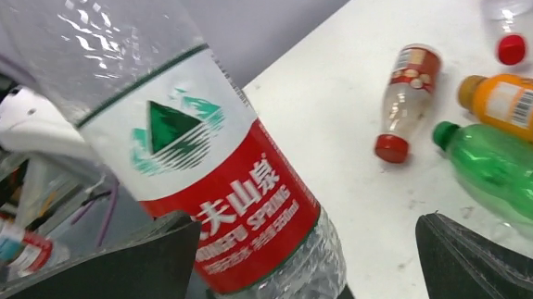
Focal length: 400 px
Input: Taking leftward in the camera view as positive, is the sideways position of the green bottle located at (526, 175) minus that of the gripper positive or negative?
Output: negative
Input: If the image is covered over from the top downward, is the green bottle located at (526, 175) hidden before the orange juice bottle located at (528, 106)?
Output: no
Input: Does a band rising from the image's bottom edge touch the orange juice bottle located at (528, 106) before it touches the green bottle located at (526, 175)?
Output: no
